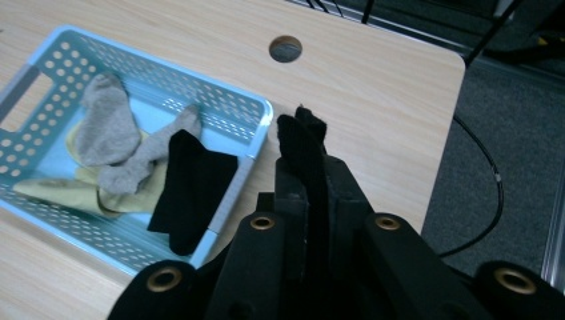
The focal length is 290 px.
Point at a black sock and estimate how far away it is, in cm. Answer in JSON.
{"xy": [200, 170], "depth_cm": 34.8}
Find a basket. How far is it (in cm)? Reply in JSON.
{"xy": [75, 55], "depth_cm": 36.9}
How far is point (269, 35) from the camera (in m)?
0.430
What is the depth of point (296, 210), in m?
0.080
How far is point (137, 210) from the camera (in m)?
0.352
